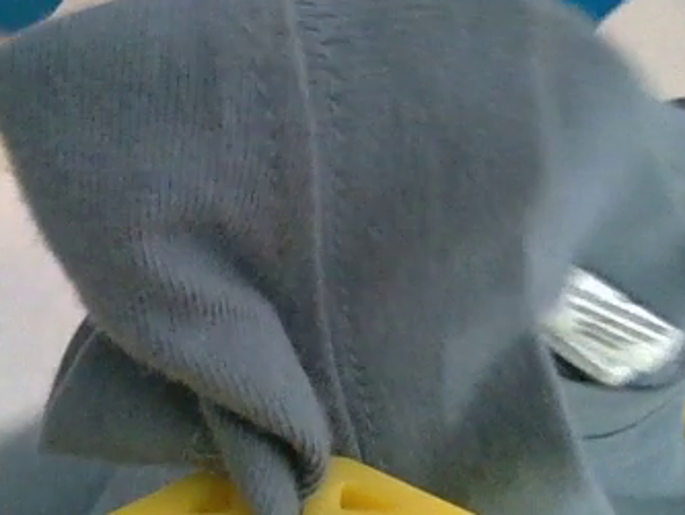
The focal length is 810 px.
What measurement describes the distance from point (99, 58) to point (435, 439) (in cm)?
5.9

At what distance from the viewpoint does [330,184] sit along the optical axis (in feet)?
0.288

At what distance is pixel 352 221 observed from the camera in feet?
0.296

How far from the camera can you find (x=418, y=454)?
0.099 m

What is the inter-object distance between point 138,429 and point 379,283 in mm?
32

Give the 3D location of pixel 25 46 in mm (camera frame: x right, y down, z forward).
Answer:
(-33, -22, 80)

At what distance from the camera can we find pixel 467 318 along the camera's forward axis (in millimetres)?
98

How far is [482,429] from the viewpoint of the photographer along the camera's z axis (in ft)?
0.338

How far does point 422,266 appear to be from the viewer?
94 millimetres

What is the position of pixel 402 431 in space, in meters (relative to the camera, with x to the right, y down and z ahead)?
(0.007, 0.020, 0.097)

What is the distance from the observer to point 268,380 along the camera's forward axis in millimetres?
80

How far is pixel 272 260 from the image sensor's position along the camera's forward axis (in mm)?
86

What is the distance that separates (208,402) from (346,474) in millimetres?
17

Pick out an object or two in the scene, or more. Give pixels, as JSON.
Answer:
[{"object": "small pale label", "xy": [616, 322]}]
